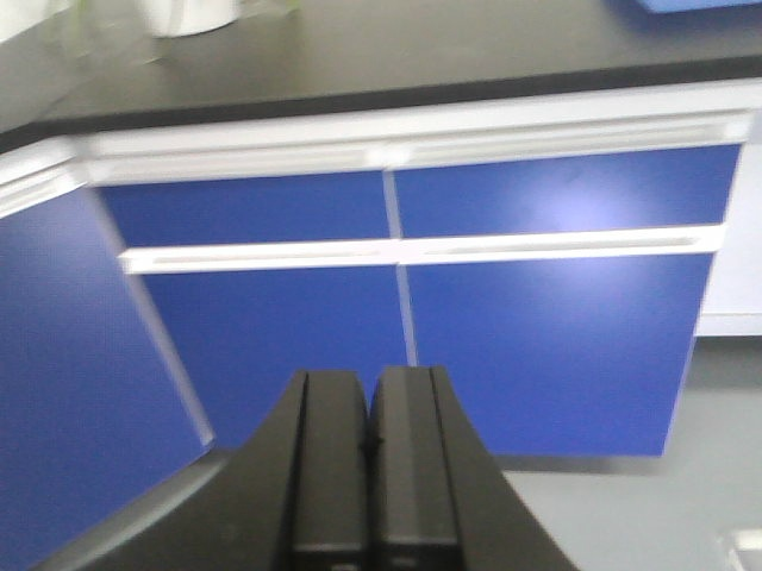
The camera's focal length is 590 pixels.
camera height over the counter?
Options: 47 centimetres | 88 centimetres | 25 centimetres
25 centimetres
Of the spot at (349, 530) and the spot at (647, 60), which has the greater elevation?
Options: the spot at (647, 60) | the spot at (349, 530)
the spot at (349, 530)
